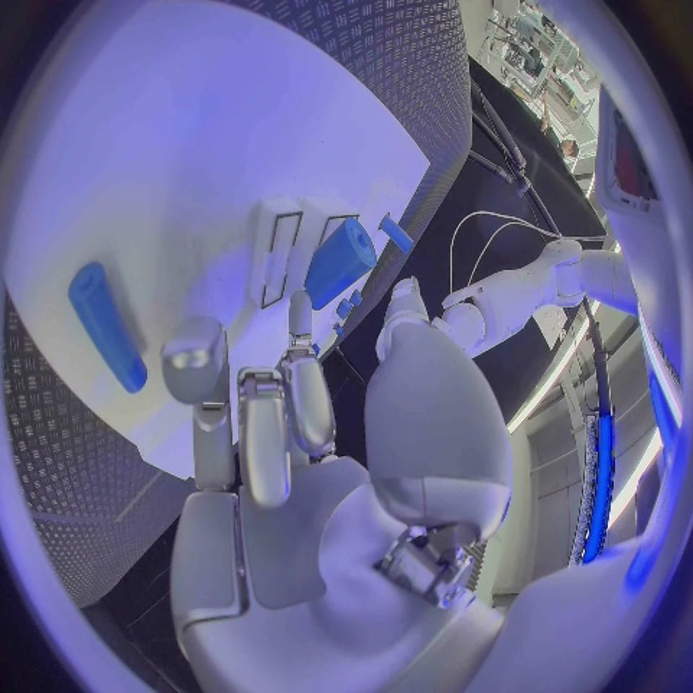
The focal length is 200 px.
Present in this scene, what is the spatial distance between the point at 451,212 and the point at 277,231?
737 mm

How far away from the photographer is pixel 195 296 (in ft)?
0.270

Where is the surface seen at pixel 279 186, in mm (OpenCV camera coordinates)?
(-31, -65, 85)

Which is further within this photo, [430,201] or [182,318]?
[430,201]

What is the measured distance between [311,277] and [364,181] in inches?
3.27

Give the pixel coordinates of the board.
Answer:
(189, 145)

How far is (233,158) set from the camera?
0.187ft

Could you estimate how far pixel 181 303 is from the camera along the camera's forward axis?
0.252ft

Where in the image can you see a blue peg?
(109,325)

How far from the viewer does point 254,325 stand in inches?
5.72

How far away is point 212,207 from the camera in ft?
0.209

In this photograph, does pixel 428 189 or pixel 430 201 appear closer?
pixel 428 189

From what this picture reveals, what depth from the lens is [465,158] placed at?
0.377m

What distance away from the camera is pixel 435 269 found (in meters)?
0.702

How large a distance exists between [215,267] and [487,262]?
849 mm

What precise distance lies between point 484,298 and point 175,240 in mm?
423

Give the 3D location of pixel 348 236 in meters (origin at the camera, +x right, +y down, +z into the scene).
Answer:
(0.005, -0.051, 0.106)

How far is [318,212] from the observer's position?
100mm

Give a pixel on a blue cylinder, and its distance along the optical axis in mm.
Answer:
(341, 260), 113 mm
